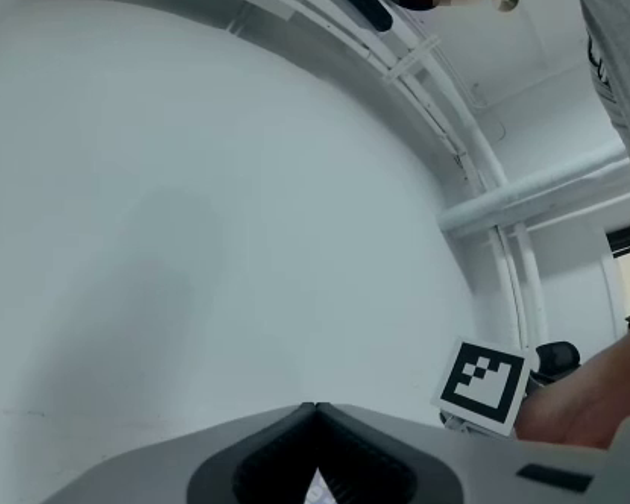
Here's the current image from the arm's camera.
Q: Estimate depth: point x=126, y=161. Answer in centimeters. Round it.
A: 44
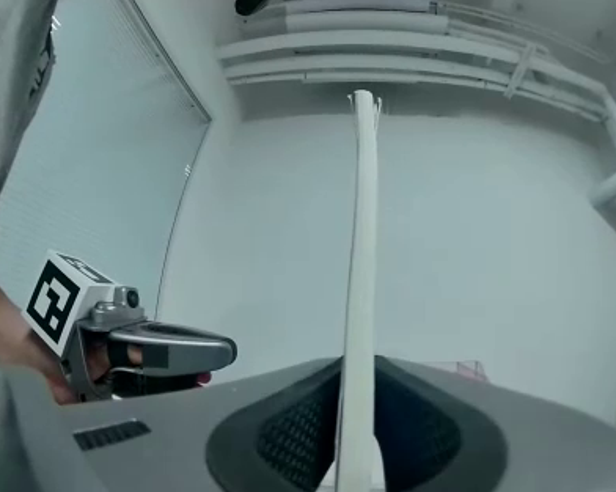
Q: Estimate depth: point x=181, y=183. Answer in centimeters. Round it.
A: 126
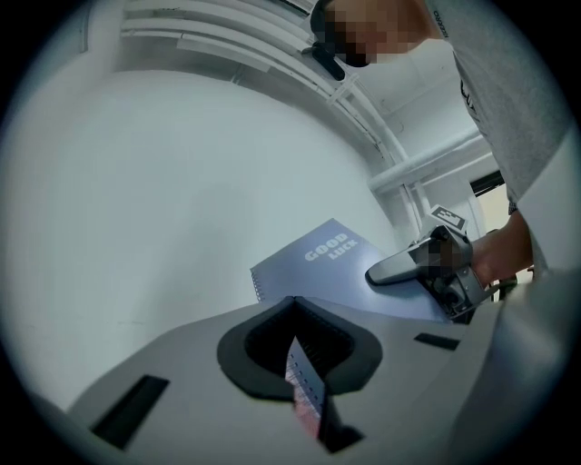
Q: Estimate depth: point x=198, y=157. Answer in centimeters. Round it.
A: 46
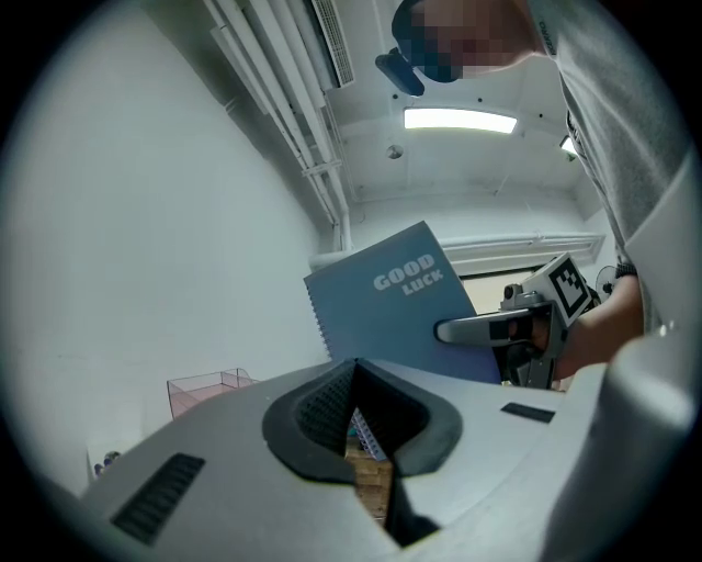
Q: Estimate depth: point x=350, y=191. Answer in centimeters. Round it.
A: 199
